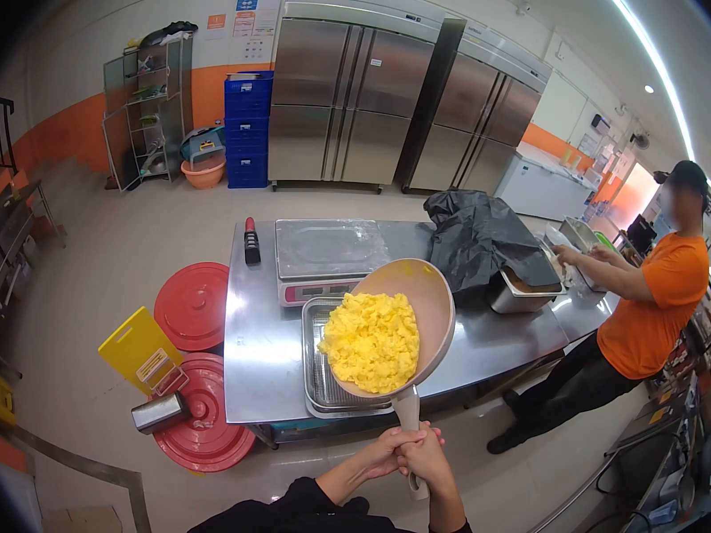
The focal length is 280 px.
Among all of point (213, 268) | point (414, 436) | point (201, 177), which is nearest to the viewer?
point (414, 436)

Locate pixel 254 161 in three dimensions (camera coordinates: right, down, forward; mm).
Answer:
(-957, -992, 2326)

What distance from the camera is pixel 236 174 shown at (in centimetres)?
239.2

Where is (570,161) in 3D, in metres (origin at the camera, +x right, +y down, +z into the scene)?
(3.820, -1.954, 3.521)

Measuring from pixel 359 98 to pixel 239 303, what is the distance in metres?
2.005

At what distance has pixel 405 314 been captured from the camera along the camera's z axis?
1.847 feet

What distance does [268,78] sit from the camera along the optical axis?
1.805 m

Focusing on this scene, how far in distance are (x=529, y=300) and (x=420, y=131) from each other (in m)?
1.980

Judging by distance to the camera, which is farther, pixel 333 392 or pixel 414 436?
pixel 333 392

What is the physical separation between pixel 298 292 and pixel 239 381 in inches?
10.84

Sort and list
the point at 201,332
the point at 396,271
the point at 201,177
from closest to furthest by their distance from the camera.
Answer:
the point at 396,271 < the point at 201,332 < the point at 201,177

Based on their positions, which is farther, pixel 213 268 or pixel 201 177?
pixel 201 177

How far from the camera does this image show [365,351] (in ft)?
1.908

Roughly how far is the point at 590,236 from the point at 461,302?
138.5 centimetres

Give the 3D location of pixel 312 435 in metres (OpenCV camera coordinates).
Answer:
(-0.216, 0.804, 1.119)

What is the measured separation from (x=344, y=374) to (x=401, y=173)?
243.8 centimetres

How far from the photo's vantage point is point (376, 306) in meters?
0.644

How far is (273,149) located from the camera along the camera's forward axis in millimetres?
2210

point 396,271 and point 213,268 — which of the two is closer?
point 396,271

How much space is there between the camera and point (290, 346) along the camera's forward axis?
26.09 inches

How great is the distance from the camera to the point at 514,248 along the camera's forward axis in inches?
36.23

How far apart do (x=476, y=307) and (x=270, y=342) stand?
67.9 cm

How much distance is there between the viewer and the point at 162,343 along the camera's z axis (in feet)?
2.489
